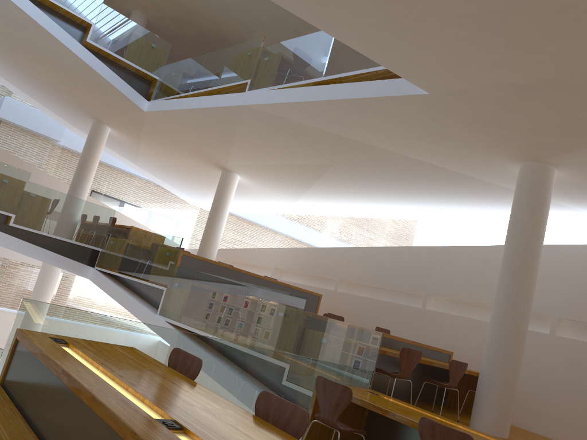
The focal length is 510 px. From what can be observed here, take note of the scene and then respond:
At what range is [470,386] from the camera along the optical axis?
24.2 ft

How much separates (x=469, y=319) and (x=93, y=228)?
6.86 metres

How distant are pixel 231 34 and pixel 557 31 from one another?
9.59m

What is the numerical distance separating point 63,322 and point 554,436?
6572 mm

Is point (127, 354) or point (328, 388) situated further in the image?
point (328, 388)

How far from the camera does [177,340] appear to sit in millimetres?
3698

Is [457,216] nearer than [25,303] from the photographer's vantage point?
No

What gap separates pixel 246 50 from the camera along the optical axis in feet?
27.1

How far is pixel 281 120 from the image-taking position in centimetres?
783

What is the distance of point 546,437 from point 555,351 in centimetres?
116

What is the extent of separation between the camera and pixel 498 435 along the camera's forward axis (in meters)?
5.66

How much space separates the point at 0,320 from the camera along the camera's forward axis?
492 inches

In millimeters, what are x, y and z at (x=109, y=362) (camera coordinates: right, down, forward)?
(-987, 763, 2724)

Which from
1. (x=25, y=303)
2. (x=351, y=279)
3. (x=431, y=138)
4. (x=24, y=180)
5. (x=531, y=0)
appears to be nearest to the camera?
(x=25, y=303)

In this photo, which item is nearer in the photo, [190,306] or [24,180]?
[190,306]

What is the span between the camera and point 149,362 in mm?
3053

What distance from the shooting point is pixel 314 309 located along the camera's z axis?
9.71 metres

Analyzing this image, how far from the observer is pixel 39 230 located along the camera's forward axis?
889cm

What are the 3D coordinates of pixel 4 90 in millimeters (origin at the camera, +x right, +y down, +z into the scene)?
(-7163, -3202, 12591)

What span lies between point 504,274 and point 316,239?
19.7ft

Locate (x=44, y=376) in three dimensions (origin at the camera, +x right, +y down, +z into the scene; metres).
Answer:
(-1.21, 0.76, 2.47)

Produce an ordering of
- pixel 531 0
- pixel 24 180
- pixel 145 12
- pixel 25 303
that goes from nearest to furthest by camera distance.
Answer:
pixel 25 303 < pixel 531 0 < pixel 24 180 < pixel 145 12

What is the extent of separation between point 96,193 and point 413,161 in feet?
31.9
